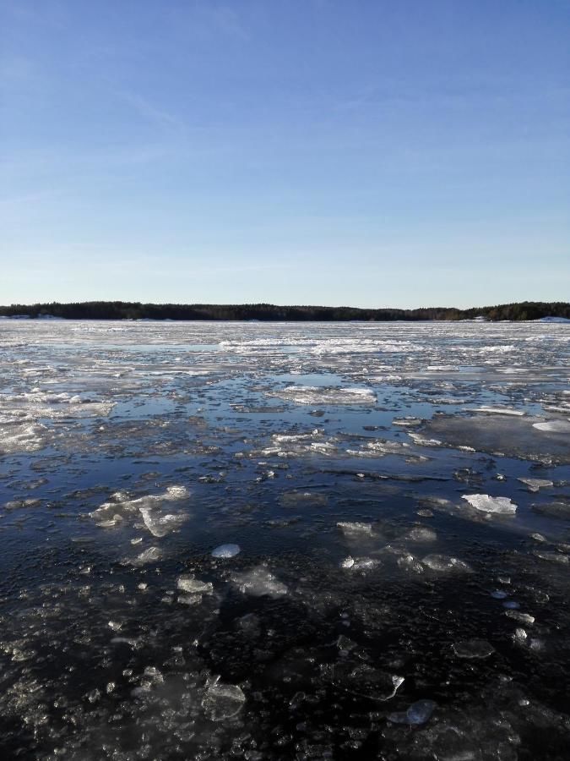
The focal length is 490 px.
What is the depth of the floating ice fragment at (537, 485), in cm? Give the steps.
Endpoints: (517, 480), (553, 483)
Physical span ≈ 36.7 cm
Span in the image = √((553 − 517)² + (483 − 480)²) = 36 px
Depth = focal length × physical span ÷ span in the image = 490 × 36.7 ÷ 36 = 499.5 cm
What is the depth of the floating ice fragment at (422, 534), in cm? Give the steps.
Endpoints: (408, 534), (436, 535)
Physical span ≈ 22.2 cm
Span in the image = √((436 − 408)² + (535 − 534)²) = 28 px
Depth = focal length × physical span ÷ span in the image = 490 × 22.2 ÷ 28 = 388.5 cm
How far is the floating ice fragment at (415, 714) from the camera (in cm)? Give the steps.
Endpoints: (392, 723), (435, 702)
Physical span ≈ 20.9 cm
Span in the image = √((435 − 392)² + (723 − 702)²) = 48 px
Depth = focal length × physical span ÷ span in the image = 490 × 20.9 ÷ 48 = 213.4 cm
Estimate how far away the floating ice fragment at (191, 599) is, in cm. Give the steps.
Endpoints: (176, 600), (202, 600)
Physical span ≈ 15.9 cm
Span in the image = 202 − 176 = 26 px
Depth = focal length × physical span ÷ span in the image = 490 × 15.9 ÷ 26 = 299.7 cm
